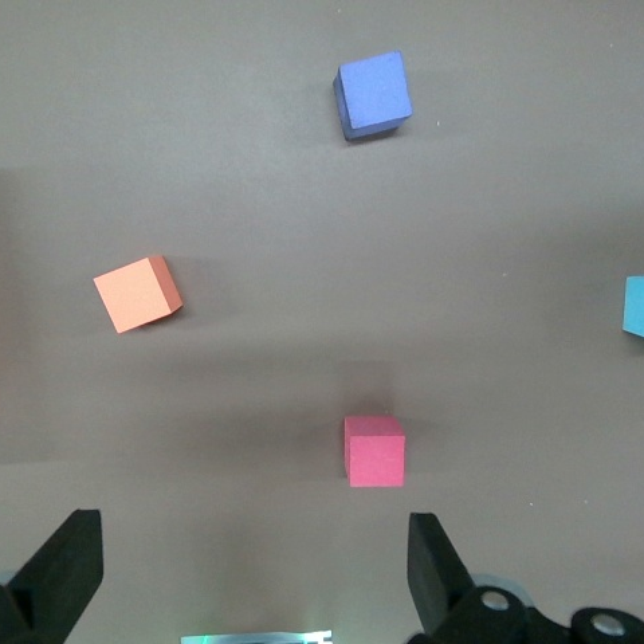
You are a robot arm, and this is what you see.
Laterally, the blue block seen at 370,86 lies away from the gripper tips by 8.5 cm right.
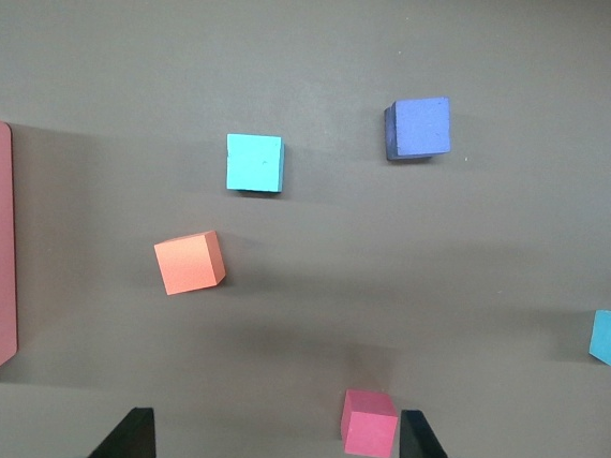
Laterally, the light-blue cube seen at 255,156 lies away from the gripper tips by 4.5 cm left.
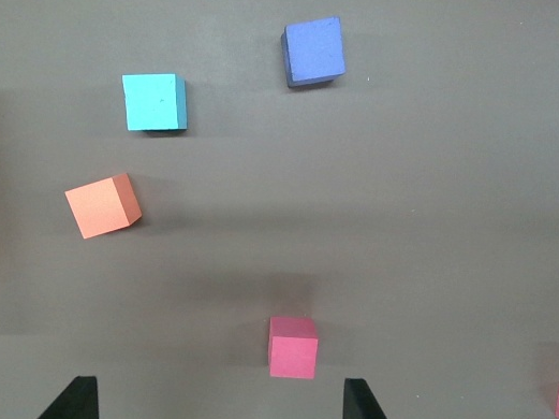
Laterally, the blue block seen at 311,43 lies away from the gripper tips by 7.7 cm right.
